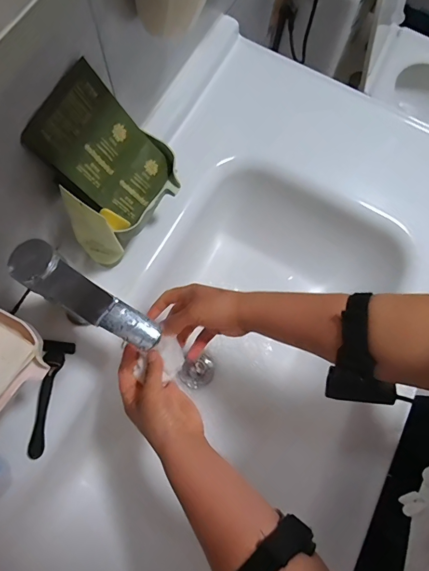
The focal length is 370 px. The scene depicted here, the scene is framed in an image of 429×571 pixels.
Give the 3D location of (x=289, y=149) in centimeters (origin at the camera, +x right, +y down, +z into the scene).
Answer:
(15.4, -28.0, 76.8)

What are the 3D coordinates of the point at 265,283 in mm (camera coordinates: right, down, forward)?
(93, -3, 682)

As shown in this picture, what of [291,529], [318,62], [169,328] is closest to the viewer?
[291,529]

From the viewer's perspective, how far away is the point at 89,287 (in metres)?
0.31

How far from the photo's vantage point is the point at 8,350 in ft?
1.09

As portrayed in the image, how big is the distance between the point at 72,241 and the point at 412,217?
659 millimetres

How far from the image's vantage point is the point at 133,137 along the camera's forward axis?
42.1cm

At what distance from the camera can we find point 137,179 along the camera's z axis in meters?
0.44

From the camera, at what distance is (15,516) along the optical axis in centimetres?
44.3

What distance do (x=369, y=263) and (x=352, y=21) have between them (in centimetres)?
62.8

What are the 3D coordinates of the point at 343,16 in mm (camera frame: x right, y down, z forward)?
(293, -611, 850)

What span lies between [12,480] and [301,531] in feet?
1.09

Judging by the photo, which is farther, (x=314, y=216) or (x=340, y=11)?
(x=340, y=11)

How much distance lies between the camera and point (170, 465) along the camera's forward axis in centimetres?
36.3

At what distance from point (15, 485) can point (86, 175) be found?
0.37 m

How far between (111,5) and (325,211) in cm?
38.7

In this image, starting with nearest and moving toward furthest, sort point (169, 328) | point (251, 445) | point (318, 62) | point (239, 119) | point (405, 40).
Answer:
point (169, 328)
point (251, 445)
point (239, 119)
point (318, 62)
point (405, 40)

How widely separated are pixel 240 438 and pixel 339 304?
328 millimetres

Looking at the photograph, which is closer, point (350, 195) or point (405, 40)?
point (350, 195)

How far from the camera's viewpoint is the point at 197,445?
37.9 cm

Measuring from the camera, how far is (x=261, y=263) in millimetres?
668

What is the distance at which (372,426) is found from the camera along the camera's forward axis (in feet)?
1.60

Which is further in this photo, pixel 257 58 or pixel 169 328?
pixel 257 58
